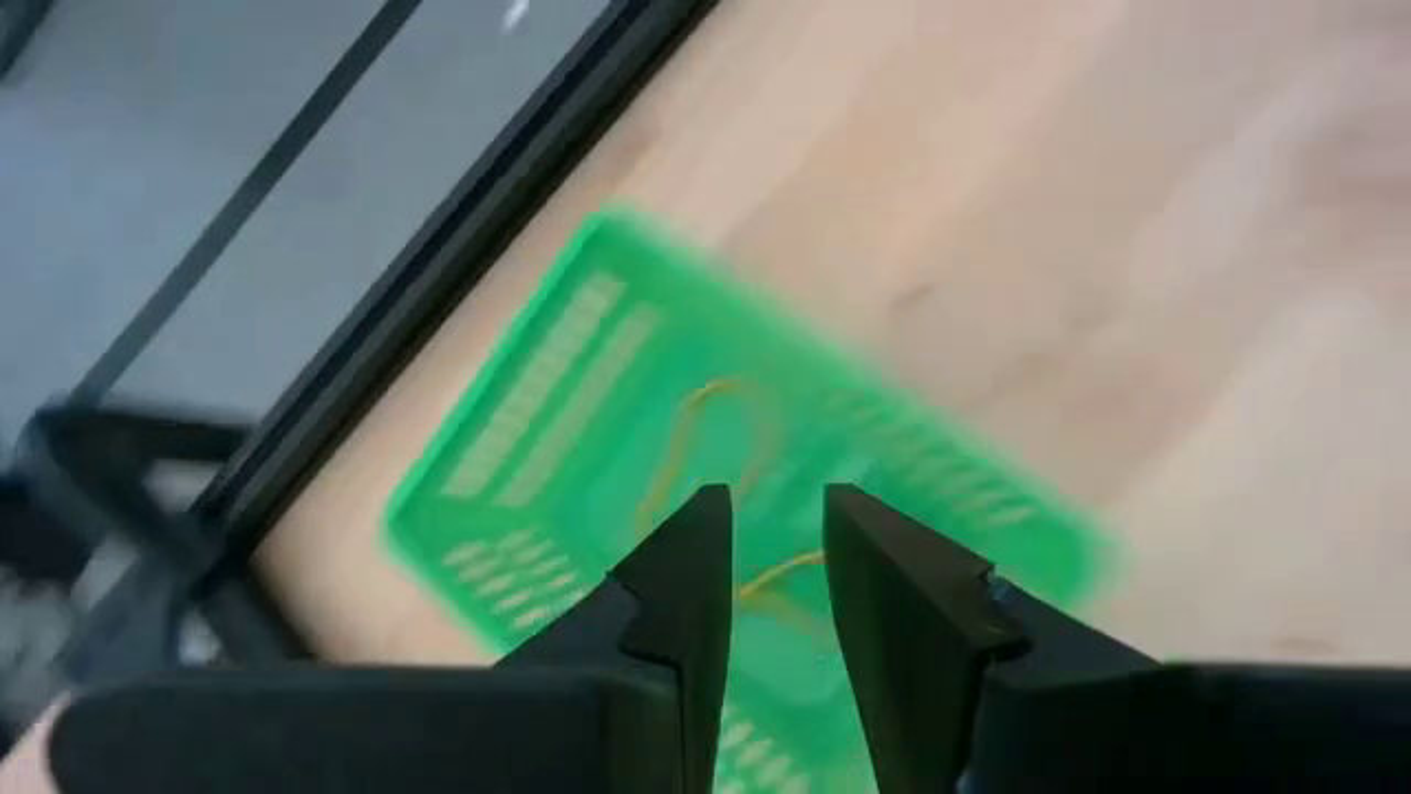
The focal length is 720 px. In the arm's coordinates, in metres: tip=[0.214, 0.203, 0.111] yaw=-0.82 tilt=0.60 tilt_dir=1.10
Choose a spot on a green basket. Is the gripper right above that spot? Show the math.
Green basket: at (658, 389)
Going straight down, the gripper lands at: (832, 542)
Error right in the picture ≈ -0.056 m
Error up in the picture ≈ 0.052 m
Picture right, in the arm's axes = (cos(yaw), sin(yaw)) = (cos(-0.82), sin(-0.82)) = (0.682, -0.731)
Picture up, in the arm's axes = (-sin(yaw), cos(yaw)) = (0.731, 0.682)
Move = error right · picture right + error up · picture up = -0.056 · (0.682, -0.731) + 0.052 · (0.731, 0.682) = (0.000, 0.076) m
Target = tip + move = (0.214, 0.203) + (0.000, 0.076) = (0.214, 0.279) m
Length of the move = √(0.000² + 0.076²) = 0.076 m
Lined up (within 0.02 m)? 0.076 ≥ 0.02, so no
